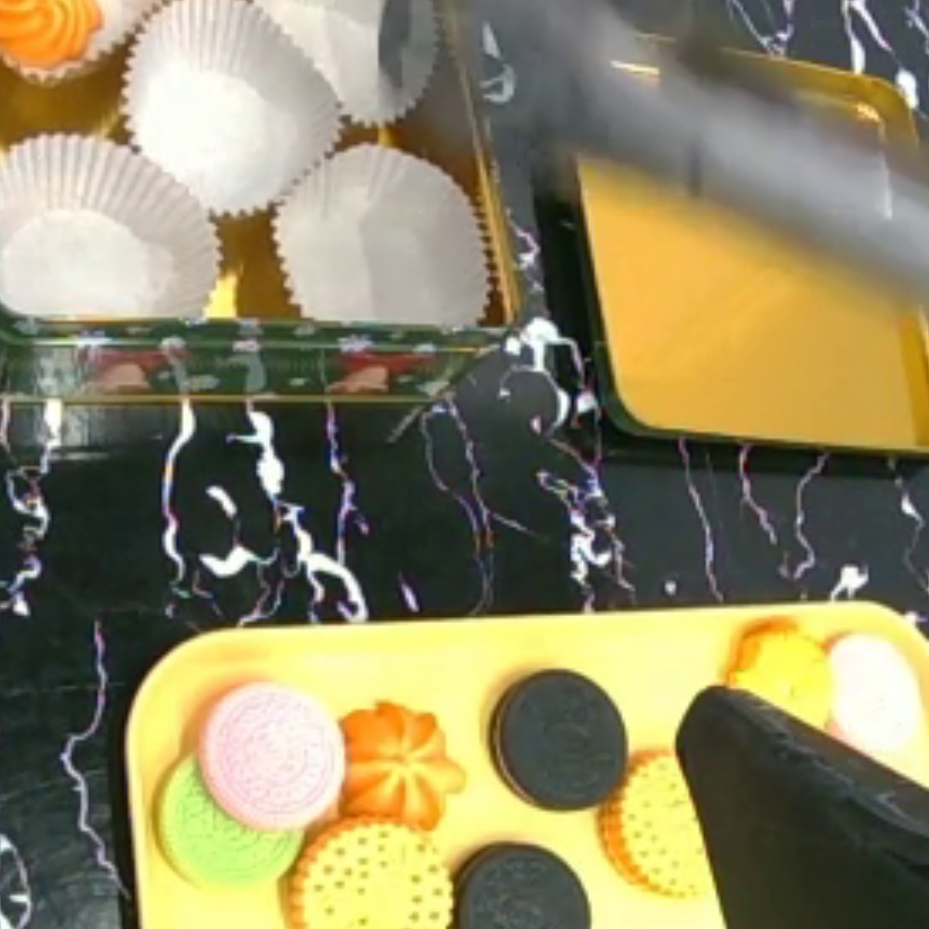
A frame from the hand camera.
Which thirds line could the white paper cup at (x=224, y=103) reach without crossing the centre of the frame: left or right?
Left.
Which side of the photo is the white paper cup on, left or right?
Left.
